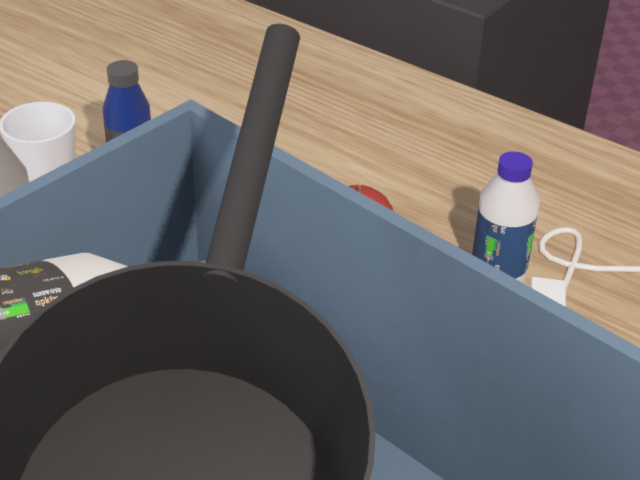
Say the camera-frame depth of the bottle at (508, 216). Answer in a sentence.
Measured from the camera, the bottle at (508, 216) is 101.6 cm away.
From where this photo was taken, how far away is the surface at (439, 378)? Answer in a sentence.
From the lens, the surface at (439, 378) is about 83.8 cm away.
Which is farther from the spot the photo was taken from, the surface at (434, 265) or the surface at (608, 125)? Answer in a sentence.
Checking the surface at (434, 265) against the surface at (608, 125), the farther from the camera turns out to be the surface at (608, 125).
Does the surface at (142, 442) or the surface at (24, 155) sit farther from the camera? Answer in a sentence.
Comparing how far the surface at (142, 442) and the surface at (24, 155) are from the camera, the farther is the surface at (24, 155).
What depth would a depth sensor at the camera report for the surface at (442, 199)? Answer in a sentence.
The range from the camera to the surface at (442, 199) is 118.4 cm.
